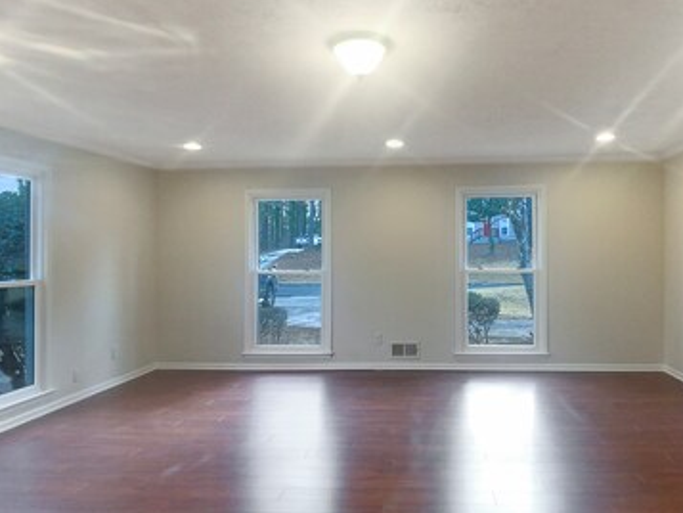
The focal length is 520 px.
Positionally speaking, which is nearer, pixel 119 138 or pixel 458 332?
pixel 119 138

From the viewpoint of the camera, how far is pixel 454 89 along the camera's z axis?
10.7ft

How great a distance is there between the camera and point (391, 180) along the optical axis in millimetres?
5955

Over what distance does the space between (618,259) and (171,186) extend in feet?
17.1

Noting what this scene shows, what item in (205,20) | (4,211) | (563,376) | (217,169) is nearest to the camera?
(205,20)

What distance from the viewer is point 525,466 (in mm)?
3091

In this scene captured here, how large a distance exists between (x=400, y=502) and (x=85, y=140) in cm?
414

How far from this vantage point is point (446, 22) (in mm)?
2306

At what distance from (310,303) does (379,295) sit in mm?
833

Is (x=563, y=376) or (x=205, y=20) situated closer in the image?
(x=205, y=20)

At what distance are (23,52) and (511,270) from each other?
470cm

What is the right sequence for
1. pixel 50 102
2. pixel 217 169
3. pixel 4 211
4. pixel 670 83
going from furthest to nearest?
pixel 217 169
pixel 4 211
pixel 50 102
pixel 670 83

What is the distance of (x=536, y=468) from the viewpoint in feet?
10.0

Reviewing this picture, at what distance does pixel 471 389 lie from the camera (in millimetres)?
4932

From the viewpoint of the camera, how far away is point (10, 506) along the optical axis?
9.85 feet

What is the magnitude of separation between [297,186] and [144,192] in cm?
170

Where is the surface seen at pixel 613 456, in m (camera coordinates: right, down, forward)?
(1.79, 1.31, 3.15)

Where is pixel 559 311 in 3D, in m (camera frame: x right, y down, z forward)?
(2.49, 0.62, 5.55)

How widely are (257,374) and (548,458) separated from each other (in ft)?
11.8

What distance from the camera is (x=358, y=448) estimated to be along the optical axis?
3.54 metres

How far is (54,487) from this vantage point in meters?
3.22

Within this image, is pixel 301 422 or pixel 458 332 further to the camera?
pixel 458 332

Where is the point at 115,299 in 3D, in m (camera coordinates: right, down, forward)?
(-2.26, 0.45, 5.73)
